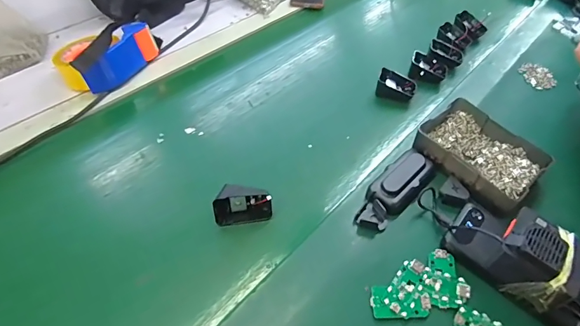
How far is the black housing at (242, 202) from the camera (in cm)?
46.8
